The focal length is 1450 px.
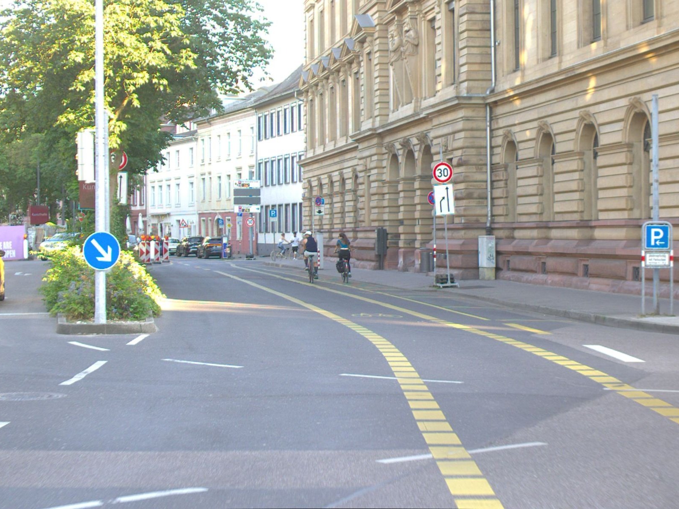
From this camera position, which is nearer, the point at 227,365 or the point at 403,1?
the point at 227,365

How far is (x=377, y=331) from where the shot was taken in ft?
76.4

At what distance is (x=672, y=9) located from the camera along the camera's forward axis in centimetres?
3299

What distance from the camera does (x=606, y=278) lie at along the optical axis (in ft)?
120

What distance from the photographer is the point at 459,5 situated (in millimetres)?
48629

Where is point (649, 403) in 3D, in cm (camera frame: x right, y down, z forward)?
(282, 135, 1324)

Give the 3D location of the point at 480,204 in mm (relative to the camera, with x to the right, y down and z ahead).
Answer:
(4452, -1577, 46005)

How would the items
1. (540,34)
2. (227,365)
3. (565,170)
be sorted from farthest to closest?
(540,34) → (565,170) → (227,365)

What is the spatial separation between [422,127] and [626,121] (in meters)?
19.4

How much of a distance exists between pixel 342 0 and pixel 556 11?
119 ft

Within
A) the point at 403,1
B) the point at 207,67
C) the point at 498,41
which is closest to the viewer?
the point at 207,67

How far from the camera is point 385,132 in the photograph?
195 feet

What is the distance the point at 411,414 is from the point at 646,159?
77.2 ft

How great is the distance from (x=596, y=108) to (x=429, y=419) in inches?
1053

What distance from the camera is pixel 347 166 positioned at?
246ft

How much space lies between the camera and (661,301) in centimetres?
3141

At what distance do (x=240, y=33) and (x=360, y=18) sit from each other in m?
37.0

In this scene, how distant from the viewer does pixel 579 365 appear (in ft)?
56.2

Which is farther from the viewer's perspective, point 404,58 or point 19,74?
point 404,58

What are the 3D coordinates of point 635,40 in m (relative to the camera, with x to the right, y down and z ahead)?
(7.14, -5.14, 35.09)

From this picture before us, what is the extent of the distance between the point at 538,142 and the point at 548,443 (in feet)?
106

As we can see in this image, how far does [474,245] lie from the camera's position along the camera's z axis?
45.8 m

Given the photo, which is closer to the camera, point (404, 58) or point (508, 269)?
point (508, 269)
